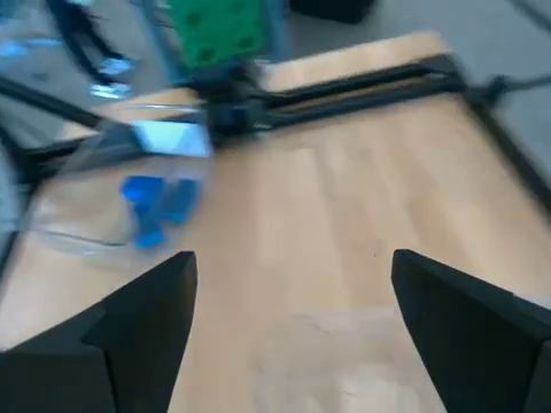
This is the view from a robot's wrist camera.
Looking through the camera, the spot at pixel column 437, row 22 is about 2.243 meters away.
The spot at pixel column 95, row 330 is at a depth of 0.060 meters.
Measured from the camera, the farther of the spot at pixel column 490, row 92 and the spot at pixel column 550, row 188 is the spot at pixel column 490, row 92.
